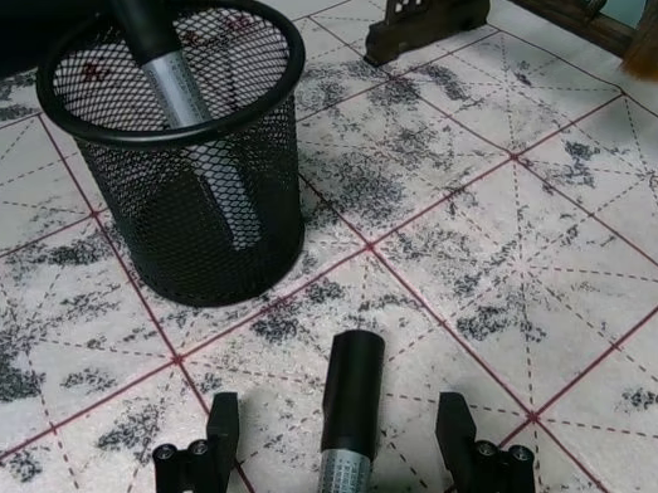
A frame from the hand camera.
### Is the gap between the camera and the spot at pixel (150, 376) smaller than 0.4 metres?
Yes

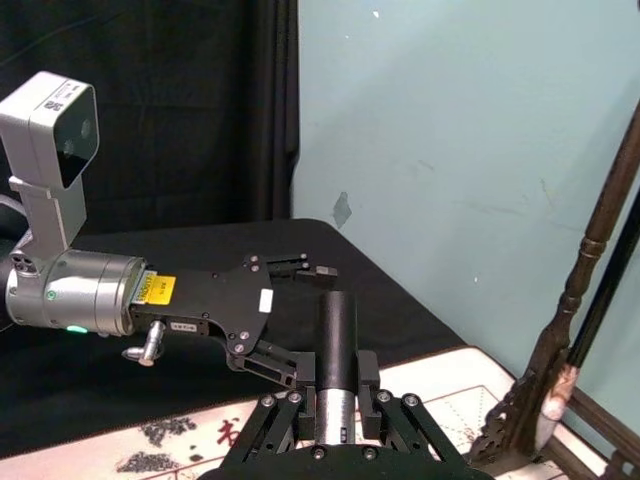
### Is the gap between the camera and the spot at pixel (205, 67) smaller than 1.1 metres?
Yes

